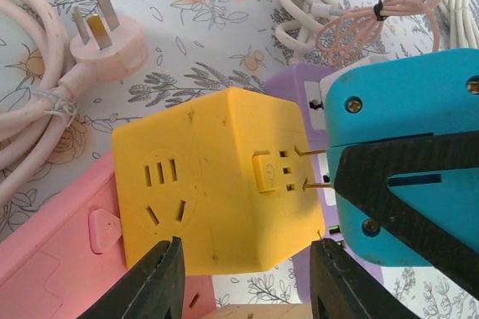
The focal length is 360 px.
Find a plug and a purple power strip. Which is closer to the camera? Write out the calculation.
Plug: at (108, 47), depth ~ 17.4 cm
Purple power strip: at (294, 85), depth ~ 24.1 cm
Compare the depths: 17.4 < 24.1
Closer to the camera: plug
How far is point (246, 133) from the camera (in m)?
0.12
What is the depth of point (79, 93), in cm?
17.3
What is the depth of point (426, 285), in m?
0.31
